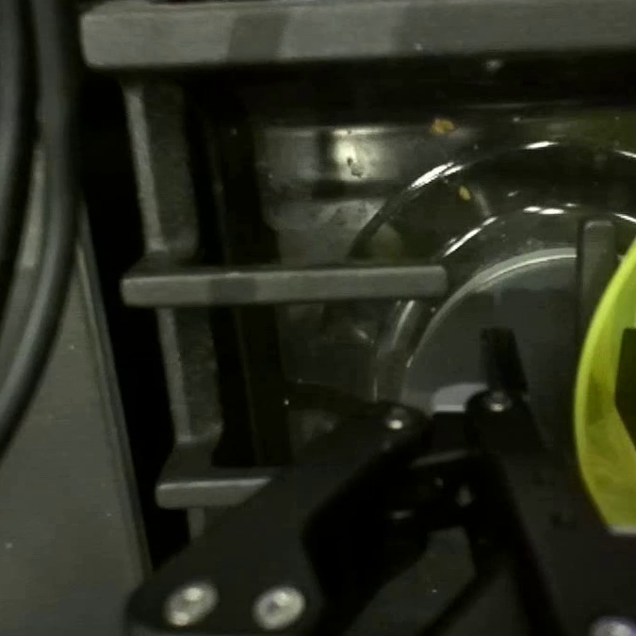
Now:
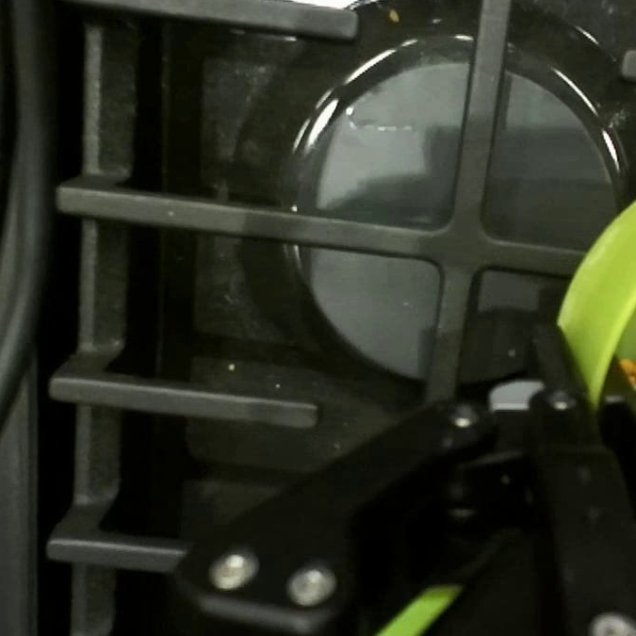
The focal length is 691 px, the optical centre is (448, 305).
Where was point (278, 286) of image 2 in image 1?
hidden
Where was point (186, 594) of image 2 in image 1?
on the gripper
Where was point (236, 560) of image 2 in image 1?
on the gripper
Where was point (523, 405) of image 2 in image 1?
on the gripper
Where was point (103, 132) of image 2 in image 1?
[192, 398]
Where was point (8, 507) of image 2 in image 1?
out of view
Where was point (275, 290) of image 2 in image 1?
hidden
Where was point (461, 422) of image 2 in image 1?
on the gripper
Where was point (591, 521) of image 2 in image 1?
on the gripper
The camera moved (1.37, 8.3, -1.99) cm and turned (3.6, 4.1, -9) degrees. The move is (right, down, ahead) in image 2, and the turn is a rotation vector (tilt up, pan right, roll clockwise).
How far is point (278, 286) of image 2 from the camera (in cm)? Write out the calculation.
Match in image 1: hidden, so can't triangulate
Depth by eye ≈ 28.6 cm
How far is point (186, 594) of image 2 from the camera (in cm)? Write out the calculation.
Match in image 1: it moves with the camera, so can't triangulate
Depth by eye ≈ 7.9 cm
